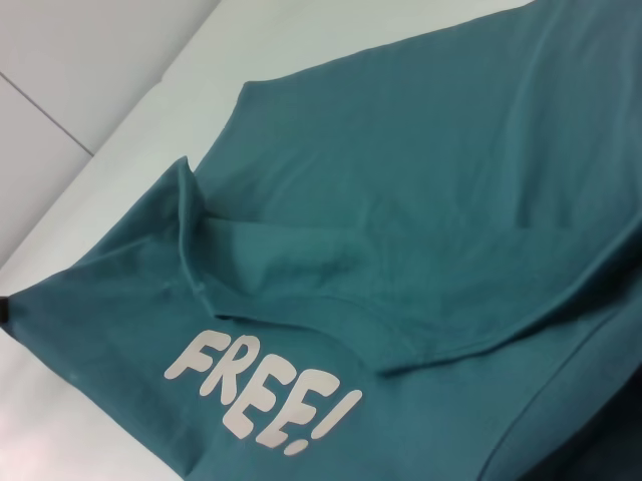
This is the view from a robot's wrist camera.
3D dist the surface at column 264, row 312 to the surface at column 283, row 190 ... 0.130 m
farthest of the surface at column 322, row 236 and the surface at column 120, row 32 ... The surface at column 120, row 32
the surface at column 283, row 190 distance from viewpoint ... 0.523 m
